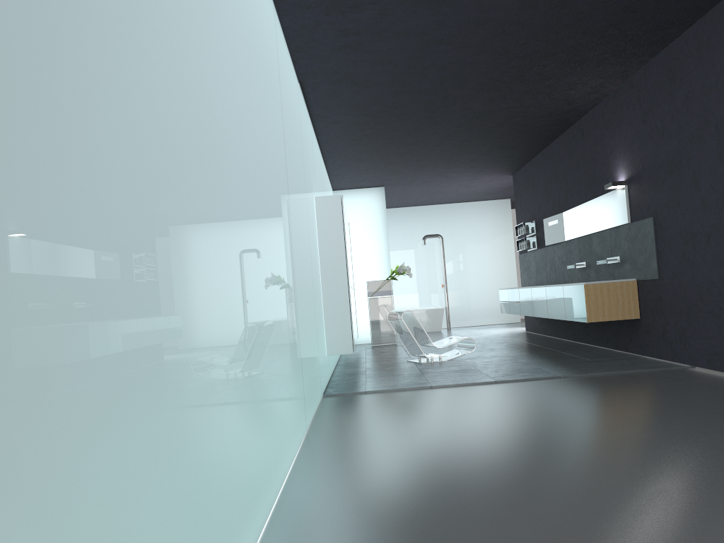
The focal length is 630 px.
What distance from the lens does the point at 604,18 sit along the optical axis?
21.1 feet

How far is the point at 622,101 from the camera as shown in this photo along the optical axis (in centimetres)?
872

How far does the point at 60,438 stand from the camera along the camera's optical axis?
3.96 ft

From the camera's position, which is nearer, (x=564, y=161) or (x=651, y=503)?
(x=651, y=503)

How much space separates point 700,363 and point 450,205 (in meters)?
12.3

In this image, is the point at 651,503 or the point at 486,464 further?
the point at 486,464

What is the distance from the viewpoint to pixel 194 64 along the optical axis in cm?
249

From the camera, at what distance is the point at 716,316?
6.80m

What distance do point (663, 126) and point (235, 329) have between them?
6720 millimetres

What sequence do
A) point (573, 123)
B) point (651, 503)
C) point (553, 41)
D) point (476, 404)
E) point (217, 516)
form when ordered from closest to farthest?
point (217, 516) < point (651, 503) < point (476, 404) < point (553, 41) < point (573, 123)

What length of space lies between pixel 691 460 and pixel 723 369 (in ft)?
11.6

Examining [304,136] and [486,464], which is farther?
[304,136]

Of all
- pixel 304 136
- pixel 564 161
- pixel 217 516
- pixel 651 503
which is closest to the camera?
pixel 217 516

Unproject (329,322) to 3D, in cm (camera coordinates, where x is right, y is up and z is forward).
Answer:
(-45, -51, 868)

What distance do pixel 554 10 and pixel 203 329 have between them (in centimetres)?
540

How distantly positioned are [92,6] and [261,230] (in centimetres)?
234

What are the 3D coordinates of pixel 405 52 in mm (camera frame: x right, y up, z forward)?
(482, 2576, 6944)

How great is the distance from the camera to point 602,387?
6552 mm

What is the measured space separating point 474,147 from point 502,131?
1059mm

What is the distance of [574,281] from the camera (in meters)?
11.3

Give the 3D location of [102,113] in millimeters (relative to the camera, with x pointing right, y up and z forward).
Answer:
(-636, 420, 1533)

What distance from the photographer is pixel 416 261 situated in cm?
1901

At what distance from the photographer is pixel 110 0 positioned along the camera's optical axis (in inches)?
65.0
